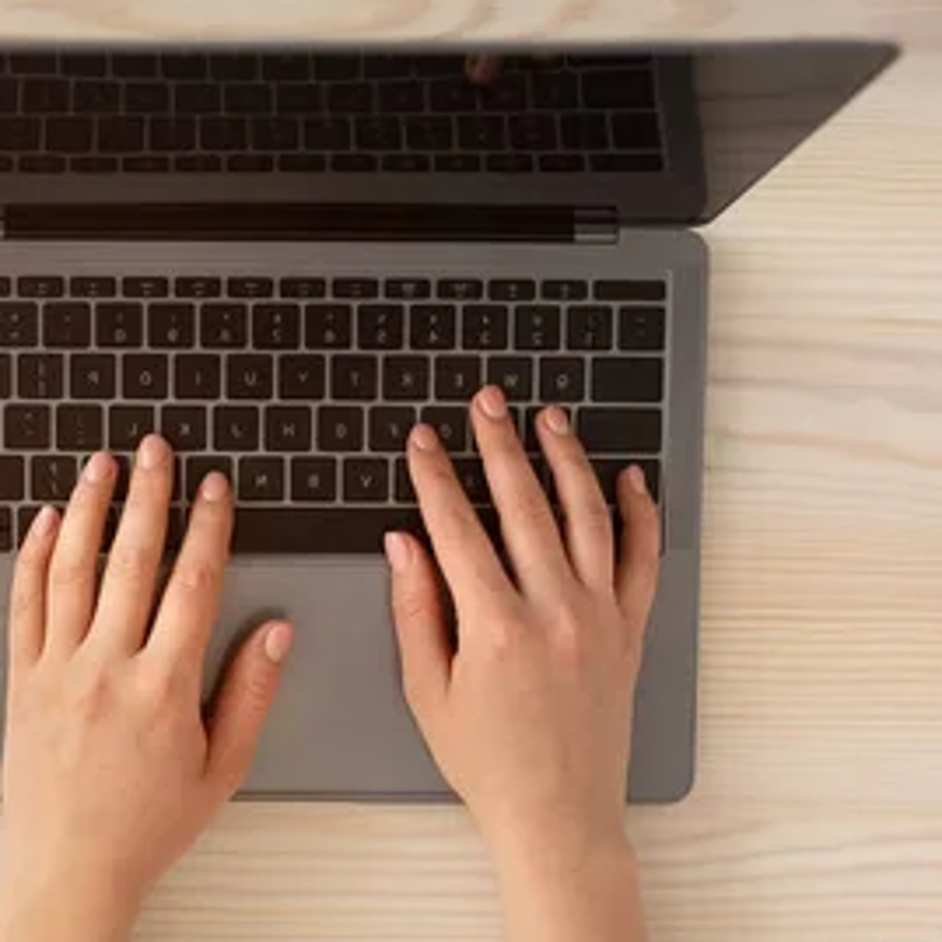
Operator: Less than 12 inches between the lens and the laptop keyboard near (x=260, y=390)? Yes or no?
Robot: No
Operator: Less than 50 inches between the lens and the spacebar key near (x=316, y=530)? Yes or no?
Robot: Yes
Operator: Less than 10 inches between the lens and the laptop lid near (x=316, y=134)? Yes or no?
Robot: No
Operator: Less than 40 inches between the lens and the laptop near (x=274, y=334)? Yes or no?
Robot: Yes
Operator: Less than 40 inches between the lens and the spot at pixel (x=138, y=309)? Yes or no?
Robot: Yes
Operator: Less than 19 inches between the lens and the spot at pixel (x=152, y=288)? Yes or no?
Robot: No
